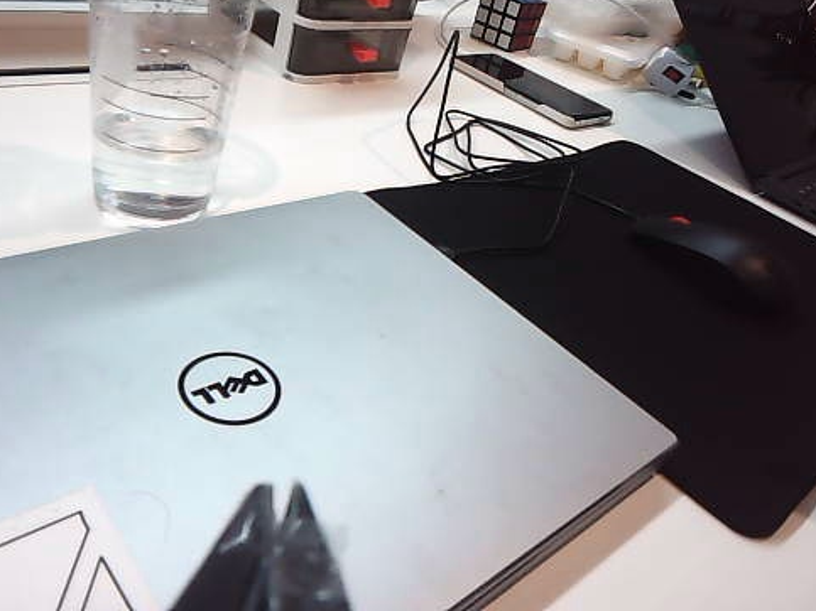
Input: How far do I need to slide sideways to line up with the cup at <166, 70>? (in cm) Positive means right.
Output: -8.3
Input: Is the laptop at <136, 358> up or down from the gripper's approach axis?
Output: down
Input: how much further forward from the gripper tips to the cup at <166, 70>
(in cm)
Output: 28.8
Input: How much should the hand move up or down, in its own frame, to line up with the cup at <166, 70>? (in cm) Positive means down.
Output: 4.1
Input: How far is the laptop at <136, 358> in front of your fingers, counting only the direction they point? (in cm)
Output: 16.9
